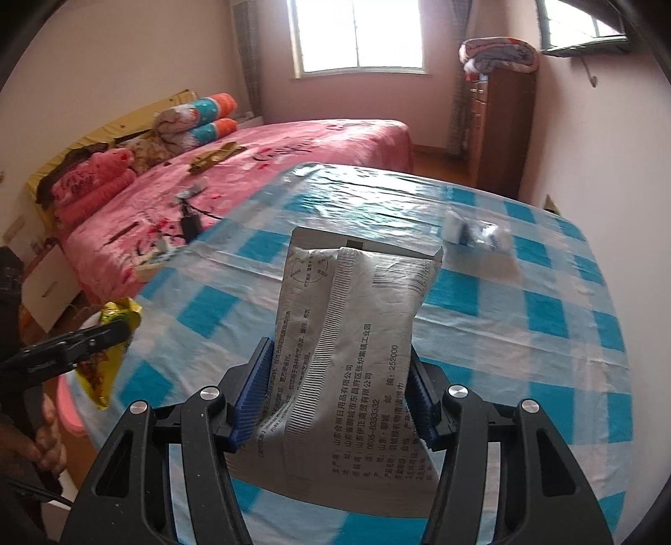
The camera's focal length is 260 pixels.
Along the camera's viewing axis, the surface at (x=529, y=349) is 18 cm out.
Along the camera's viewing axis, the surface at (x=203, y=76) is 190 cm out.
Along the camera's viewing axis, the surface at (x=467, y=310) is 22 cm out.
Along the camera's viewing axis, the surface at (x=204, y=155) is 105 cm out.
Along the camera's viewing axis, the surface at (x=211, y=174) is 93 cm out.
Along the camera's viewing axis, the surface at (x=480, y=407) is 6 cm out.
